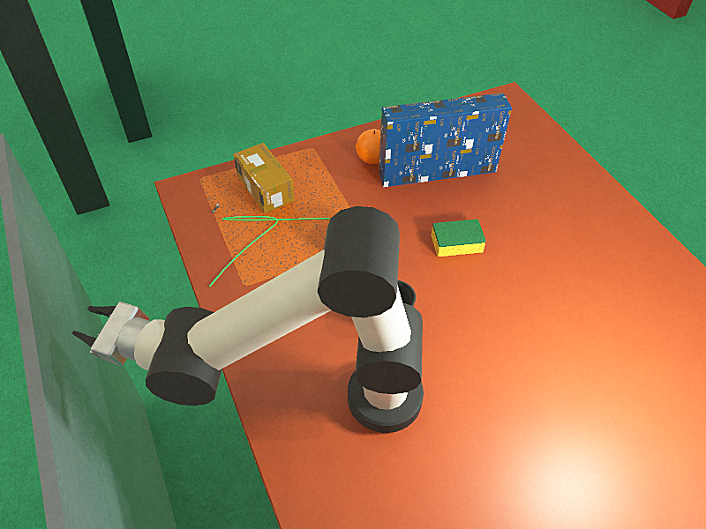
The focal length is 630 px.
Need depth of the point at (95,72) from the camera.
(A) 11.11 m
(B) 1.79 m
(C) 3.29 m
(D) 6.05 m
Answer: C
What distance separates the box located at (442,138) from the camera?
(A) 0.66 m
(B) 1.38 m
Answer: B
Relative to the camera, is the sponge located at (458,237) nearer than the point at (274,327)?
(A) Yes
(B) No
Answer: B
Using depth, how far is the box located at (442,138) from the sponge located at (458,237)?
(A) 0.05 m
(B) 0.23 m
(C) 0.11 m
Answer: B
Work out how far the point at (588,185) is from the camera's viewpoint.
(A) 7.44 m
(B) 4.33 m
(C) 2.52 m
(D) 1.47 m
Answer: D
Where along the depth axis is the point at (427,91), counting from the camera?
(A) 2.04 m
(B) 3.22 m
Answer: B
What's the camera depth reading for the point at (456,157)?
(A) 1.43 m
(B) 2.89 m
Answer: A
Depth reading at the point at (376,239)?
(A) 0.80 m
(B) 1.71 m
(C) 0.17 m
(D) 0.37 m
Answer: A
